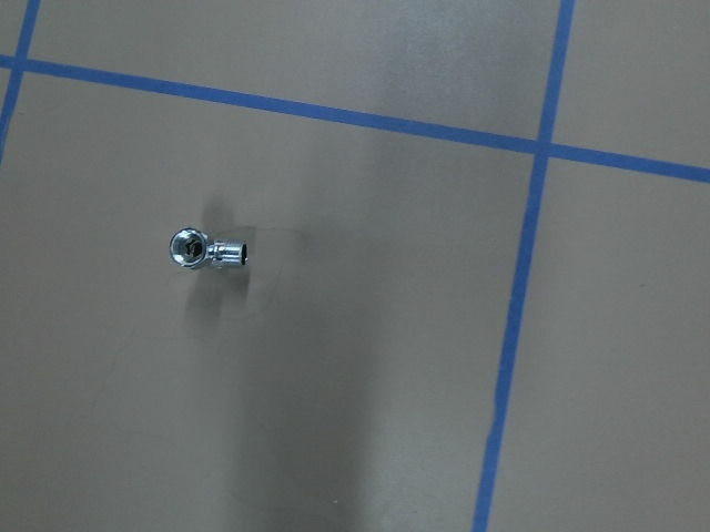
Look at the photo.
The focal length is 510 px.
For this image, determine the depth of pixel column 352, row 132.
37.6 centimeters
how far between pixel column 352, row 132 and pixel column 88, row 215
20.7 centimeters
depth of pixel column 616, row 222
36.1 centimeters
